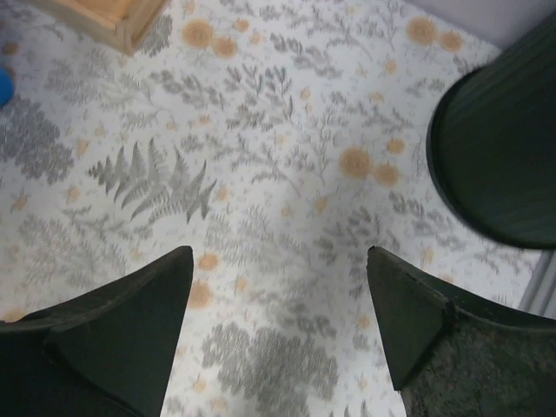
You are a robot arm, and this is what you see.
- What's the left-right separation from the fingertips to the black bin at column 504, row 148? No need to be exact.
- 20 cm to the right.
- The black bin at column 504, row 148: still ahead of the fingertips after they advance 30 cm in the direction they face? (Y/N)
- N.
